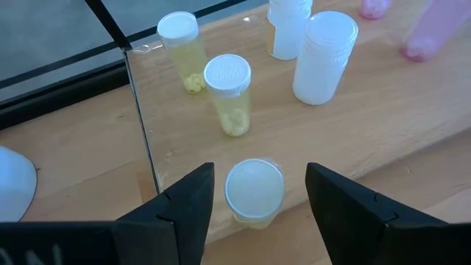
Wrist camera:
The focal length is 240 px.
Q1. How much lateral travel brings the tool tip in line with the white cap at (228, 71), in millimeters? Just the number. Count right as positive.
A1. -15

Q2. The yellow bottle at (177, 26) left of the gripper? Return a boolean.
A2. true

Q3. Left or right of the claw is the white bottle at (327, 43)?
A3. right

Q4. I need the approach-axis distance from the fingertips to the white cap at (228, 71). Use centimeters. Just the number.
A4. 4.3

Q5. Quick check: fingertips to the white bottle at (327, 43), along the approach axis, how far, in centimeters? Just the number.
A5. 5.5

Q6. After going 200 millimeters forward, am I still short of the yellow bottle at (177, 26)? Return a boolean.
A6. false

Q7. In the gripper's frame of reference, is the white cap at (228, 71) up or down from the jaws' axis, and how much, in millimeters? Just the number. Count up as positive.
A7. 43

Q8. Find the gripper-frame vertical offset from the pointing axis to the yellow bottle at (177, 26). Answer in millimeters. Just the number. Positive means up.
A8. 69

